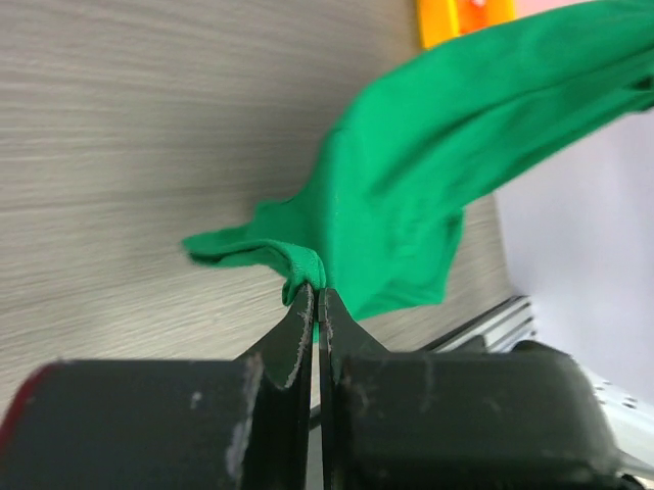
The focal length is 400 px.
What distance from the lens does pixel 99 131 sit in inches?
11.90

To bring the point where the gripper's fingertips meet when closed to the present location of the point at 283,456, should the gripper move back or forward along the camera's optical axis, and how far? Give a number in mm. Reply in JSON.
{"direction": "back", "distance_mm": 91}

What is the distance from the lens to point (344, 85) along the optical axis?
1.618 ft

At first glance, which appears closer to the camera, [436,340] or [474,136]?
[474,136]

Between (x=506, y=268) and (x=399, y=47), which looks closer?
(x=399, y=47)

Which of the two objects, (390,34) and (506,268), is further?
(506,268)

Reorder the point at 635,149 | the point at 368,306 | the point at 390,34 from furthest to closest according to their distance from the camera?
1. the point at 635,149
2. the point at 390,34
3. the point at 368,306

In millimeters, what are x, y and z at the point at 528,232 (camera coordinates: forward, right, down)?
(768, 387, -29)

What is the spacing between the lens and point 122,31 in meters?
0.321

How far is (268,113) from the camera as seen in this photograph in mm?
410

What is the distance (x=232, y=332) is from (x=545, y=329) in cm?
66.5

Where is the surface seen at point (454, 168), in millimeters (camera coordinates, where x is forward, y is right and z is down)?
(321, 101, -63)

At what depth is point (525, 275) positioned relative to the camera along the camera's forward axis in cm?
78.4

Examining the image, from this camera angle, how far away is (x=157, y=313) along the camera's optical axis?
31.7cm

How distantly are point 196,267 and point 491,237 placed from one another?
0.551m

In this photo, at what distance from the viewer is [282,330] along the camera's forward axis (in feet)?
0.330

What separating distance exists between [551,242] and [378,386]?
32.30 inches

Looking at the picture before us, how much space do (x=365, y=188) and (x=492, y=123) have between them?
0.108 meters

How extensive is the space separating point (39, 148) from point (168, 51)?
0.137 m

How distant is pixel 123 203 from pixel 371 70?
0.369 meters

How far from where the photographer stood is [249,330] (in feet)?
1.217

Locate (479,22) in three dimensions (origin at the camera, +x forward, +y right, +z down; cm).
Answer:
(73.4, 28.1, -41.5)

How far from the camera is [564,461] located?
0.098 feet

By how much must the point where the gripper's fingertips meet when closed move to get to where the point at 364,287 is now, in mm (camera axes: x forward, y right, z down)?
(175, 33, 14)

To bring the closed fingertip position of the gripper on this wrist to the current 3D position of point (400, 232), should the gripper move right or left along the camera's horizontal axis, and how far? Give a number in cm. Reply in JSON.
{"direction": "right", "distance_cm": 6.2}

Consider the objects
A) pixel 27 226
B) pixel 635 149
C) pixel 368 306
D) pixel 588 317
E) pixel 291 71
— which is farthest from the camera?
pixel 588 317

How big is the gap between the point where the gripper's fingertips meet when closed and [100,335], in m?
0.219
